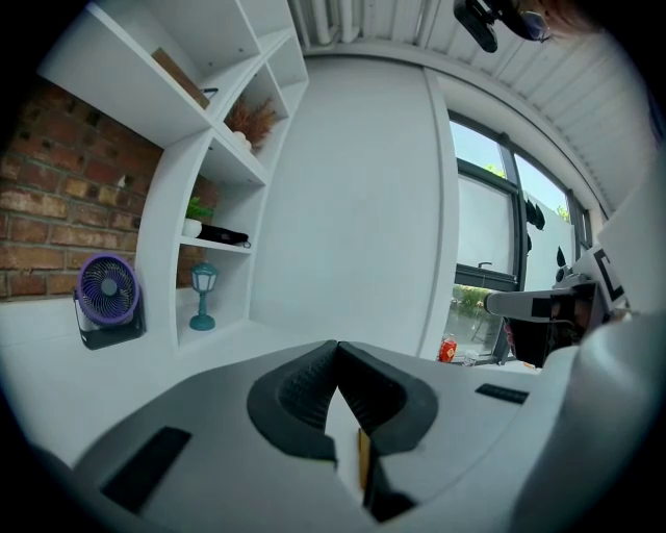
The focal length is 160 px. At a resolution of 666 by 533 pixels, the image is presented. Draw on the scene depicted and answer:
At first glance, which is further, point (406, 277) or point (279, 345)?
point (406, 277)

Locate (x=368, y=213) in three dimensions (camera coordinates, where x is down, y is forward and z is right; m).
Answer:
(-0.211, 0.645, 0.145)

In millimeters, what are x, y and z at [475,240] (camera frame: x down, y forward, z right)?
(-156, 880, 983)

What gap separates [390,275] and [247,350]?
0.571 meters

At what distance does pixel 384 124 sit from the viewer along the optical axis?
65.9 centimetres

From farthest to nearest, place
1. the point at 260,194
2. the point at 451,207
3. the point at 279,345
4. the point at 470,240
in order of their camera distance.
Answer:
the point at 470,240 → the point at 451,207 → the point at 260,194 → the point at 279,345

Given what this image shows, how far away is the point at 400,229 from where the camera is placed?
2.097 ft

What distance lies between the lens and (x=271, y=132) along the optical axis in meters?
0.493

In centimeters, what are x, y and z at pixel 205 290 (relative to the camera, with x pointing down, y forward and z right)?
(7.5, 34.9, -34.7)

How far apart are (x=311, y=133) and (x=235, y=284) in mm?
796

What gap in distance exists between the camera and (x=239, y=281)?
1.593 feet

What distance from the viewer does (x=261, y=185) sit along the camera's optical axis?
1.592ft

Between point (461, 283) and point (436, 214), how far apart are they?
58.5 centimetres

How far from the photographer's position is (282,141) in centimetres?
51.0

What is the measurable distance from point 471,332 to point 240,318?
1.531 m

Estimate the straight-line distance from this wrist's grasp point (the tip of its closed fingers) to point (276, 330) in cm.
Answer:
47.8

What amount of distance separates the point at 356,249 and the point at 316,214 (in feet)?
0.731

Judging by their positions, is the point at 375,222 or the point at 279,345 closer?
the point at 279,345

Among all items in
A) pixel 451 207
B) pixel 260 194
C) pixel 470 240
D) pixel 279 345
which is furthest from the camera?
pixel 470 240

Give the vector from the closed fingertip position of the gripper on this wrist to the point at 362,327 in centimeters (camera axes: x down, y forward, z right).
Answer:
(21.7, 51.7, 10.9)

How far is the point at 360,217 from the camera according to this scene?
64.5cm

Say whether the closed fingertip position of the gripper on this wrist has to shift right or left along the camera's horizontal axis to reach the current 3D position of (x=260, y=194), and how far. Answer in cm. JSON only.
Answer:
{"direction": "left", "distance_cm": 26.3}

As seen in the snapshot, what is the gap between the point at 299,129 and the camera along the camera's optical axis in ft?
2.208

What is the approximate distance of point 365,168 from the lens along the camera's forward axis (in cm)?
65.3

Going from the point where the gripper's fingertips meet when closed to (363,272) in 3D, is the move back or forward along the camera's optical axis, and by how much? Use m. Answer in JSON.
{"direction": "forward", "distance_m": 0.526}

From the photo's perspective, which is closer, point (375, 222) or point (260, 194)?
point (260, 194)

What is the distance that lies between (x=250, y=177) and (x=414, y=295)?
77.0cm
